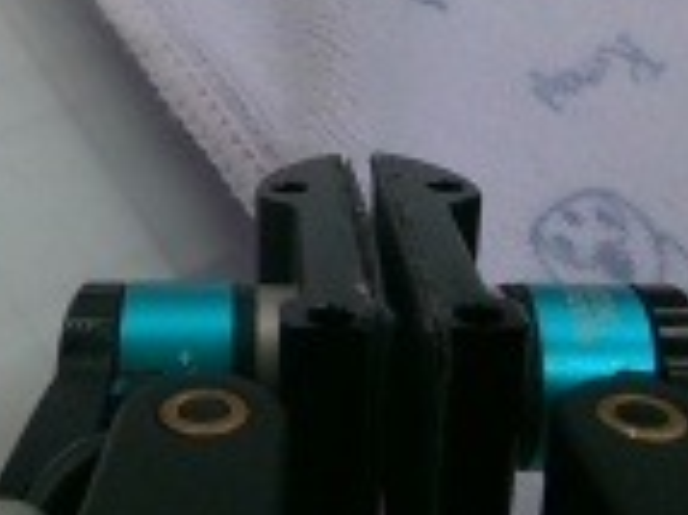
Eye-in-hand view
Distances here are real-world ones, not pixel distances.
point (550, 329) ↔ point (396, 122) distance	6 centimeters
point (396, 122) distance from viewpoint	14 centimeters
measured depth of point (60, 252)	13 centimeters
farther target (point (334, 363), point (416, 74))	Point (416, 74)
